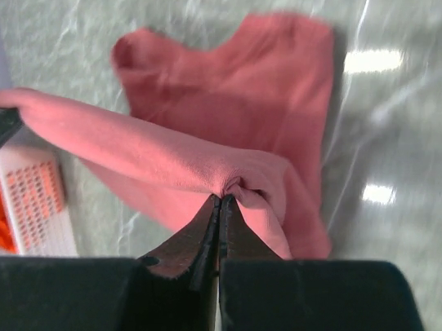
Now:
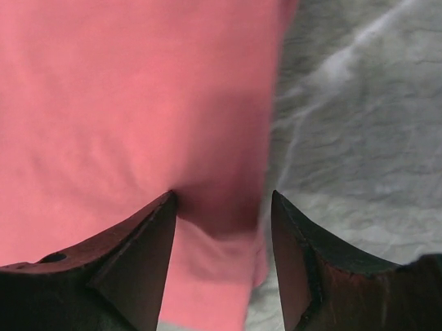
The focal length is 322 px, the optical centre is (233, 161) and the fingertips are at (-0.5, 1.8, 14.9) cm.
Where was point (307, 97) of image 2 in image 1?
[362, 134]
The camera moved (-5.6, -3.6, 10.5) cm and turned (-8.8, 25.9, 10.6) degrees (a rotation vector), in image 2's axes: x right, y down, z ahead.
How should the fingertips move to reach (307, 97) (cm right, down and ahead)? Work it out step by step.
In image 1: (362, 134)
Lens distortion: small
Corrected for the turn = (362, 134) rotated by (8.8, -25.9, -10.6) degrees = (201, 77)
Shift in x = 201 - 307 = -106 px
Pixels from centre = 201 - 233 = -32 px
Depth = (focal length · move right - pixels from centre · move ahead) / shift = (322 · (-5.6) - (-32) · 10.5) / (-106) = (-1803.2 - (-336)) / (-106) = -1467.2 / (-106) = 13.8 cm
Right of the camera = (x - centre x) · depth / focal length = (307 - 233) · 13.8 / 322 = 3.2 cm
Down from the camera = (y - centre y) · depth / focal length = (97 - 161) · 13.8 / 322 = -2.7 cm
From the fingertips = (right, down, depth) - fingertips = (3.2, -2.7, 13.8) - (-0.5, 1.8, 14.9) = (3.7, -4.5, -1.1) cm
Between the fingers? no
